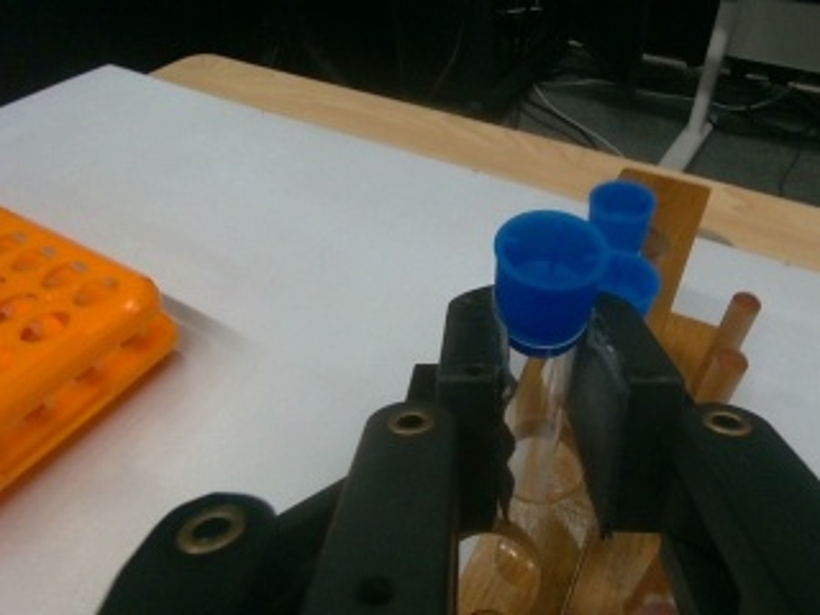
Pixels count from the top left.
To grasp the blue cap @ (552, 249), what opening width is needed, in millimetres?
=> It measures about 13 mm.
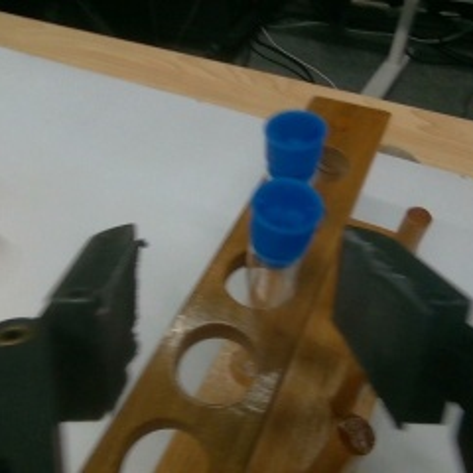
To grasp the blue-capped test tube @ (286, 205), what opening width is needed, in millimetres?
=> It measures about 13 mm.
